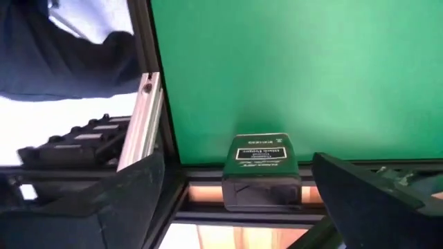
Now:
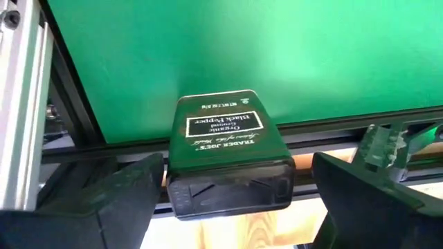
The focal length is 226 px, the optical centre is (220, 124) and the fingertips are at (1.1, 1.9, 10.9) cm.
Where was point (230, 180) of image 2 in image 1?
[259, 184]
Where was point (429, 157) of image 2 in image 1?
out of view
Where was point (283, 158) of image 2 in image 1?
[293, 174]
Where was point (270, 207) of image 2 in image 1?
[285, 207]
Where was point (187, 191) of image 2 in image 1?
[233, 188]
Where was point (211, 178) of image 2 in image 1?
[247, 181]
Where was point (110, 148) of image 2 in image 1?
[183, 167]
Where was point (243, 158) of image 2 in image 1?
[268, 171]
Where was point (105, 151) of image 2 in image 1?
[180, 168]
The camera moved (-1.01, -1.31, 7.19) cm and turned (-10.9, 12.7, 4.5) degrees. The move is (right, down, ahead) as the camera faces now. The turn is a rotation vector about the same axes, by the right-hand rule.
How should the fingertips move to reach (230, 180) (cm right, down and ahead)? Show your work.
Match in image 1: (259, 184)
Lens distortion: small
With the camera's turn undone = (259, 184) rotated by (10.9, -12.7, -4.5) degrees = (211, 138)
Disparity in y = 138 − 180 = -42 px
Pixels from centre = 138 − 124 = 14 px
Depth = (focal length × move down − pixels from centre × move ahead) / disparity = (226 × (-1.31) − 14 × 7.19) / (-42) = (-296.06 − 100.66) / (-42) = -396.72 / (-42) = 9.4 cm
Right of the camera = (x − centre x) × depth / focal length = (230 − 220) × 9.4 / 226 = 0.4 cm
Down from the camera = (y − centre y) × depth / focal length = (180 − 124) × 9.4 / 226 = 2.3 cm
From the fingertips = (right, down, depth) − fingertips = (0.4, 2.3, 9.4) − (1.1, 1.9, 10.9) = (-0.7, 0.4, -1.5) cm
Would closing now pinch that exact spot? yes
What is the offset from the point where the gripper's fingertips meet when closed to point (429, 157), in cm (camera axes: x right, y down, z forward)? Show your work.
Match in image 1: out of view, so can't triangulate
Depth ≈ 19.5 cm
Right of the camera ≈ 18.2 cm
Down from the camera ≈ 2.9 cm
From the fingertips = (right, down, depth) − fingertips = (18.2, 2.9, 19.5) − (1.1, 1.9, 10.9) = (17.1, 1.0, 8.6) cm
Would closing now pinch that exact spot? no
